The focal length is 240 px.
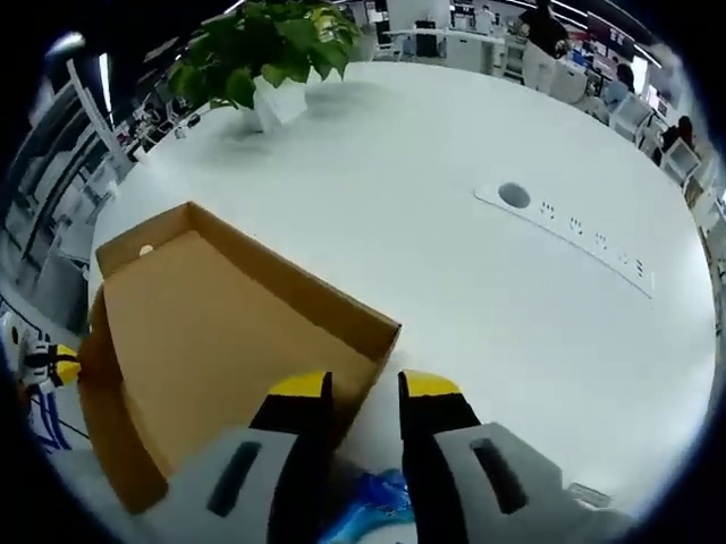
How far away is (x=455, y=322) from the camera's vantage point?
0.569 ft

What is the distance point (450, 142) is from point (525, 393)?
31.6 centimetres

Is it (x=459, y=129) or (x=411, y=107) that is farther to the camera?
(x=411, y=107)

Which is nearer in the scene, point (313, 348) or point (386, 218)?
point (313, 348)

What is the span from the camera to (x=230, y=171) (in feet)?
1.152

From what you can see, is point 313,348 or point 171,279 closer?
point 313,348

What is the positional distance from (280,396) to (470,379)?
0.440 ft

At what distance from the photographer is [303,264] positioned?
223mm

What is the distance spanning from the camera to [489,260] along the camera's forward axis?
0.636 ft

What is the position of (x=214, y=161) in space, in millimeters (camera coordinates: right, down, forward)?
(-314, -225, 397)

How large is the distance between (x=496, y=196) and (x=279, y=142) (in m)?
0.360

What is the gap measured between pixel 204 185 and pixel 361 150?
29.6 cm

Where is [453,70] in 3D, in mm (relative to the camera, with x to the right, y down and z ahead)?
(267, -592, 497)

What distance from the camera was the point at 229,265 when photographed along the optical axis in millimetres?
219

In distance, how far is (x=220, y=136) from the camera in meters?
0.480

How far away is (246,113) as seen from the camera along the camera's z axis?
0.376 metres

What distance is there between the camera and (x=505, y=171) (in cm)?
24.7
